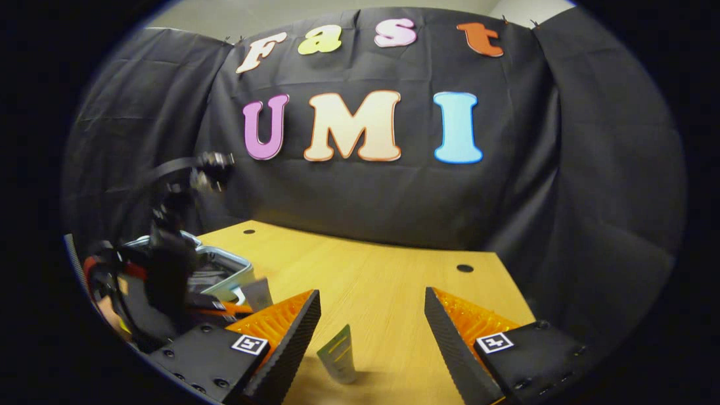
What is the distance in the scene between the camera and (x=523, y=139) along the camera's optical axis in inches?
24.24

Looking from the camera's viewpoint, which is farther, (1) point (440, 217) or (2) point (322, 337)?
(1) point (440, 217)

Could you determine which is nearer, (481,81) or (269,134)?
(481,81)

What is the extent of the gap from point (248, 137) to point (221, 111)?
35.2 centimetres

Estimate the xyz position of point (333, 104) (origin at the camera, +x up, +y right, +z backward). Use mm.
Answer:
(448, -114, -763)

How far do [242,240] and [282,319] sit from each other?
0.770m

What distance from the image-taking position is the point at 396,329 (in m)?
0.355

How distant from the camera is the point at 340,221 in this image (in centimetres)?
84.1

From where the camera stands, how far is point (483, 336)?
74 millimetres

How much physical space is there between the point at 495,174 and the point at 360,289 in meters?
0.649

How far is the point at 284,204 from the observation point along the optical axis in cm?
89.0

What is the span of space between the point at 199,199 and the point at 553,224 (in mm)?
1929

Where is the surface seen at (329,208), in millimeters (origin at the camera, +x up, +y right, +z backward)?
(-26, -123, -841)

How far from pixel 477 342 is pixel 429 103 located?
2.717 feet

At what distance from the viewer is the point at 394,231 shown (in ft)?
2.606

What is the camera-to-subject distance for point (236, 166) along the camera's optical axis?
3.020ft

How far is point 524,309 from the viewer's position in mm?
331

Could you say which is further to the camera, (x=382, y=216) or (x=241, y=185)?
(x=241, y=185)

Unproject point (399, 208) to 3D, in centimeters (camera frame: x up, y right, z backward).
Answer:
(-2.4, 14.5, -77.4)

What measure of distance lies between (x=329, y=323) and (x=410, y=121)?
764mm

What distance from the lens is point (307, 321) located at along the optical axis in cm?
11.6

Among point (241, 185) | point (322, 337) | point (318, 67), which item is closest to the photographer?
point (322, 337)

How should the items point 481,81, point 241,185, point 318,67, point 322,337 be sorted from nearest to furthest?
point 322,337, point 481,81, point 318,67, point 241,185
